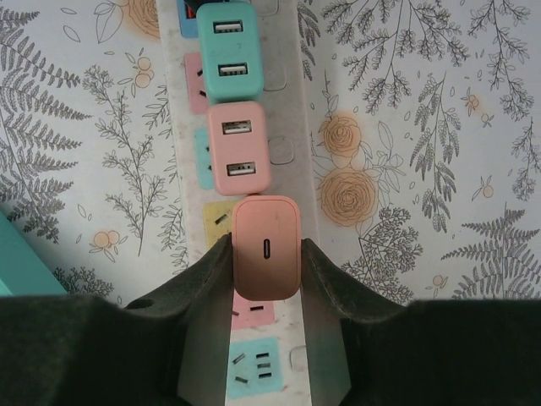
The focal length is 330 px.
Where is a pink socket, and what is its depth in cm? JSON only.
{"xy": [254, 309], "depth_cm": 19.6}
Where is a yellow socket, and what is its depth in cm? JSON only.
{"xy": [218, 222], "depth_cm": 19.0}
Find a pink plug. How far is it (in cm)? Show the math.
Pixel: (239, 145)
Edges: (209, 151), (268, 145)
Apparent size = sqrt((268 - 209)**2 + (151 - 145)**2) = 59 px
True size ~ 2.6 cm
Distance from the camera = focal length * true size / apparent size = 330 * 2.6 / 59 = 14.5 cm
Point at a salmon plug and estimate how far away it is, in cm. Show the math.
Pixel: (266, 228)
Edges: (266, 195), (266, 301)
Apparent size = 301 - 195 = 106 px
True size ~ 4.3 cm
Distance from the camera = focal length * true size / apparent size = 330 * 4.3 / 106 = 13.4 cm
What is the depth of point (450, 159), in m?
0.23
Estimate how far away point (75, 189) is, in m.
0.21
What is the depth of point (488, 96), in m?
0.23
